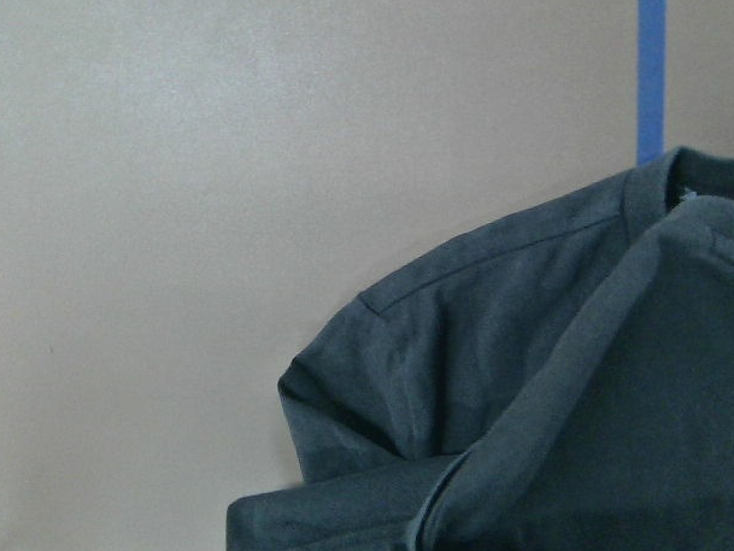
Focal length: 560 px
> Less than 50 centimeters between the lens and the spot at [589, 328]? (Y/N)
Y
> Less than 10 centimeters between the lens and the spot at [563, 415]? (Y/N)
N
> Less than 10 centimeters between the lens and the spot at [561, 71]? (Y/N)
N
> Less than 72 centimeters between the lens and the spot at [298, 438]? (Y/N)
Y
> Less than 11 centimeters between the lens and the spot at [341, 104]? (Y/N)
N
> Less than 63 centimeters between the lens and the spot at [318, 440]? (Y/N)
Y
